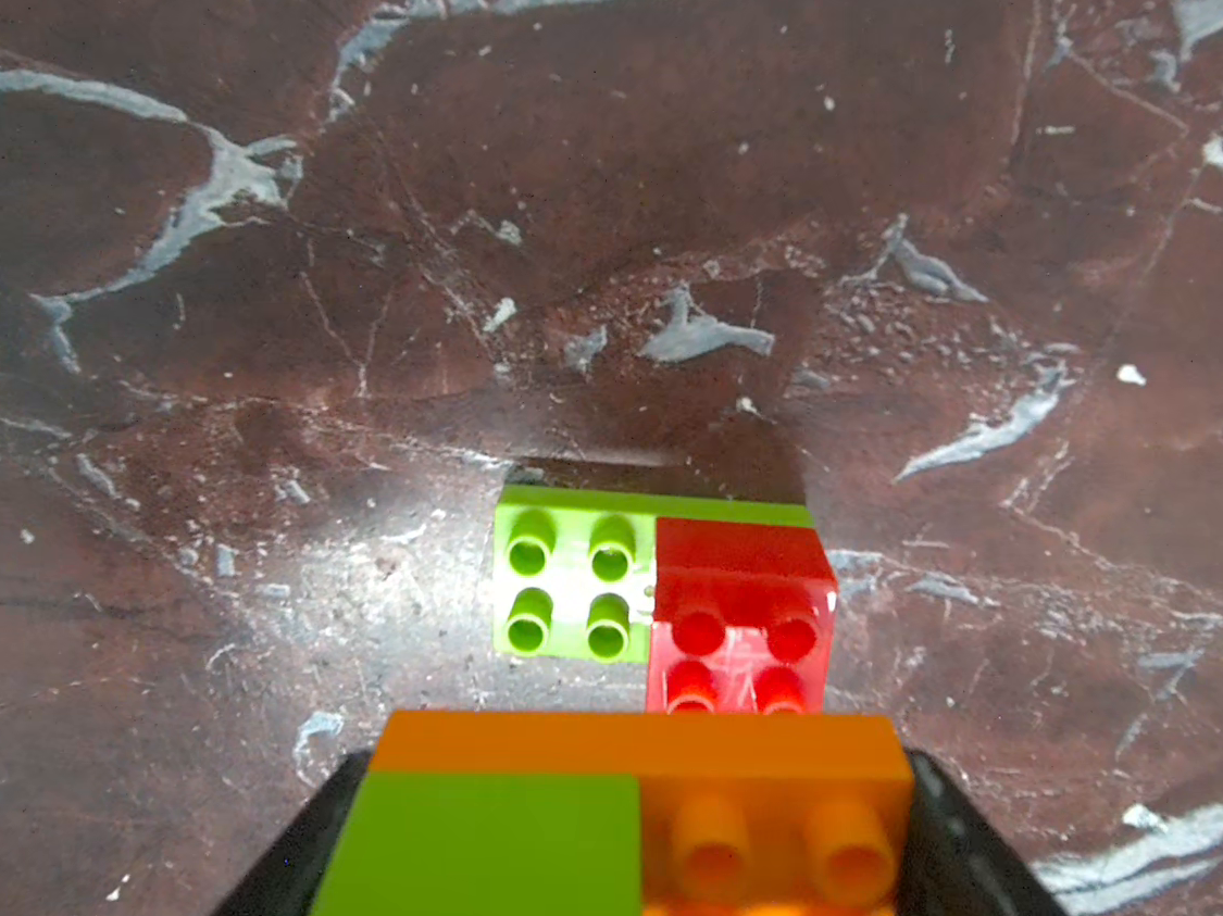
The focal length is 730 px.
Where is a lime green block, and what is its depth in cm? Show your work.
Location: (471, 862)
Edge pixels: (330, 860), (640, 864)
Span in pixels = √((640 − 330)² + (864 − 860)²) = 310 px
True span ≈ 3.1 cm
Distance = focal length × true span / span in pixels = 730 × 3.1 / 310 = 7.3 cm
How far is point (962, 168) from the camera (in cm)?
13.6
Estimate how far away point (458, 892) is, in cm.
7.1
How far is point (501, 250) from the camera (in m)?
0.143
